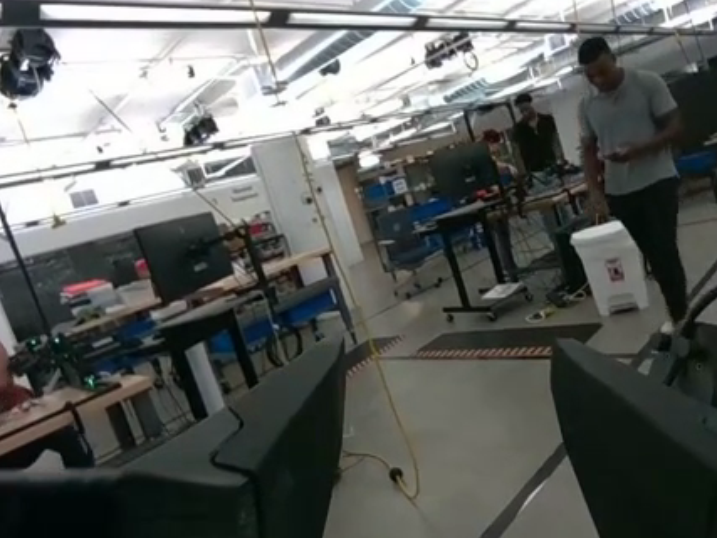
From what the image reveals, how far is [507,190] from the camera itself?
4.569 meters

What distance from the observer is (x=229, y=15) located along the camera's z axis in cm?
271.6

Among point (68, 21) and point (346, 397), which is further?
point (346, 397)

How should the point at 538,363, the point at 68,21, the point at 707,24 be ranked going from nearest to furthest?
the point at 68,21 → the point at 538,363 → the point at 707,24

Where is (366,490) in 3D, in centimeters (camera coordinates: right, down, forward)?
(4.5, 103.7, 255.9)

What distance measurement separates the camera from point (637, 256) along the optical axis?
3.483 m

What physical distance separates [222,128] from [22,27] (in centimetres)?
343.4

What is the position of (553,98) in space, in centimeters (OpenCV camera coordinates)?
(201.6, -175.9, 544.9)

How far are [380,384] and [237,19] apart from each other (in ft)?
8.108

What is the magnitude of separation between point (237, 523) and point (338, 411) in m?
0.042

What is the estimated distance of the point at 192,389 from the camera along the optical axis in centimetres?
332.7

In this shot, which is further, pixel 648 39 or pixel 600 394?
pixel 648 39

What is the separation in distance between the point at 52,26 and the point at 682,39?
17.182 feet

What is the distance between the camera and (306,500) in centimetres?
7.7

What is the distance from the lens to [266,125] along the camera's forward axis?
5.582m

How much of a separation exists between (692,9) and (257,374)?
5.060 m

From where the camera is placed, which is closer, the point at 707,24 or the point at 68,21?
the point at 68,21

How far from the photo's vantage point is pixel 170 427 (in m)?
2.675

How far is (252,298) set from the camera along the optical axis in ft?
10.740

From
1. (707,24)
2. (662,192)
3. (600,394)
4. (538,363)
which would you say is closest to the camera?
(600,394)

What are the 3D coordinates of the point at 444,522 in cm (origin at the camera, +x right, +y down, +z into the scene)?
(34.1, 99.7, 212.2)

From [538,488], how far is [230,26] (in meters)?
2.582

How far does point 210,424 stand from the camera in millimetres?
71
